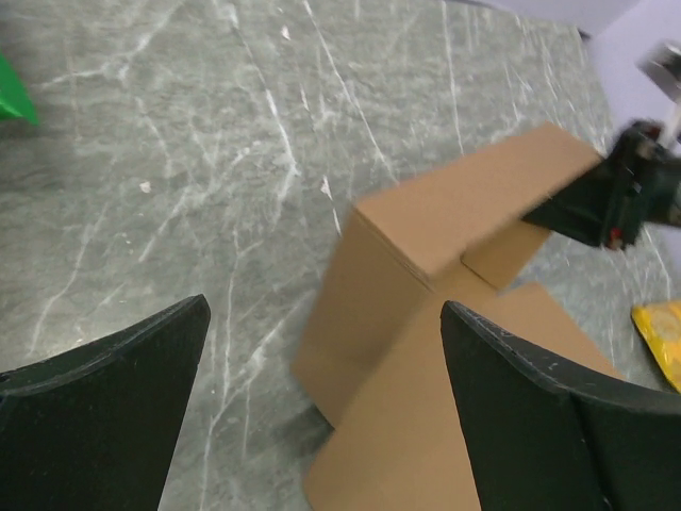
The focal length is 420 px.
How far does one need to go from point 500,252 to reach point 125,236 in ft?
1.211

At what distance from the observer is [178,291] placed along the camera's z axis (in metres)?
0.358

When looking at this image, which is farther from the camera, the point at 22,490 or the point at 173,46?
the point at 173,46

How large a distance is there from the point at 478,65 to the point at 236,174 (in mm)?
420

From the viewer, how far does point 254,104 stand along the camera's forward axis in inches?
17.26

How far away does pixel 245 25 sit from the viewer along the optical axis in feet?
1.512

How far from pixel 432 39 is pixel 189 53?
1.126 feet

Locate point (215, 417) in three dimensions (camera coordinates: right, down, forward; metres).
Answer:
(-0.102, 0.132, 0.344)

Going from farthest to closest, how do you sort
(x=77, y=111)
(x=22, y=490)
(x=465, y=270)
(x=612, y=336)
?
(x=612, y=336) → (x=465, y=270) → (x=77, y=111) → (x=22, y=490)

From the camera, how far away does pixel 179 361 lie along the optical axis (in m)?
0.124

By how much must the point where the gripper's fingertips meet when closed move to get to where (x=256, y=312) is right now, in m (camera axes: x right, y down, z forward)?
(-0.069, 0.032, 0.232)

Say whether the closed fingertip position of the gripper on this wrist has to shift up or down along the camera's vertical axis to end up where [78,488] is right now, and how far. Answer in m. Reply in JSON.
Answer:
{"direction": "down", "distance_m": 0.026}

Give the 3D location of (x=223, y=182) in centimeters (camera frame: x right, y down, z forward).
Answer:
(-11.1, -7.3, 40.1)

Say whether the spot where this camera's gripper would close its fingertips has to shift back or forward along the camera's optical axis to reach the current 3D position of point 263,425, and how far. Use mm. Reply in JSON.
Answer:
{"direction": "forward", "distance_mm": 208}

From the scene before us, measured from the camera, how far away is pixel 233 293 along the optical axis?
37.7 cm

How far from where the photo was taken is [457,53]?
1.968 ft

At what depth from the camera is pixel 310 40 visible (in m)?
0.493

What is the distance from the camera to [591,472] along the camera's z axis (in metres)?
0.062

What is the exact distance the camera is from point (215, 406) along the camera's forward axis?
0.346m

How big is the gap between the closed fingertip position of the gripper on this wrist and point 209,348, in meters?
0.239

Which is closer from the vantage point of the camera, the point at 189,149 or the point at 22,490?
the point at 22,490

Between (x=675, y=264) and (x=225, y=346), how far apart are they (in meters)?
0.740

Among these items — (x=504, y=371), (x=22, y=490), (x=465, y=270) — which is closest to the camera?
(x=22, y=490)

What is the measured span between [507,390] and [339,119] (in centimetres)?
43.4

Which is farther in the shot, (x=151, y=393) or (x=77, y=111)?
(x=77, y=111)

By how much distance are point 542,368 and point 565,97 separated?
0.749 metres

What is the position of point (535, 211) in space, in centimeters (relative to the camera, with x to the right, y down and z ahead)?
(18.8, -4.5, 39.6)
